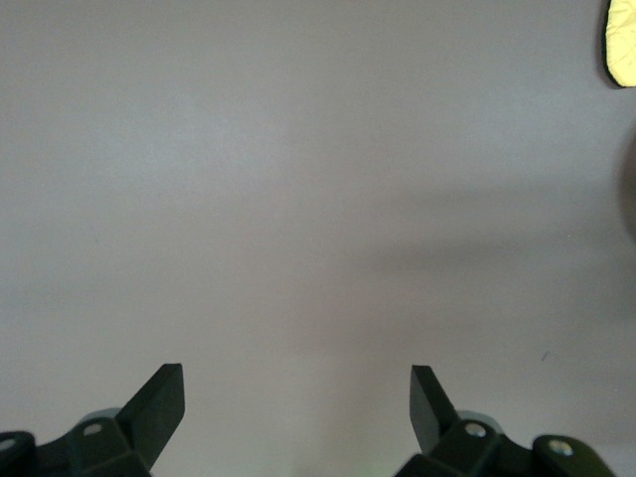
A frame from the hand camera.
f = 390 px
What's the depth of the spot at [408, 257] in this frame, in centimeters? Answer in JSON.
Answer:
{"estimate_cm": 60.5}
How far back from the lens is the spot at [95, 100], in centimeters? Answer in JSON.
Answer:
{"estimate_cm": 56.5}
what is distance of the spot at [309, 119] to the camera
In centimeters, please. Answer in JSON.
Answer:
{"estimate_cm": 56.6}
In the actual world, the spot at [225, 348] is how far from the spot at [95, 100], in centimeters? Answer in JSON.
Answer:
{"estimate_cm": 43.0}
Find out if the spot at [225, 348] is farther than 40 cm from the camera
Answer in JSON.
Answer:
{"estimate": true}
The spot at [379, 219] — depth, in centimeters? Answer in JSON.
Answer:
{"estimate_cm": 59.3}
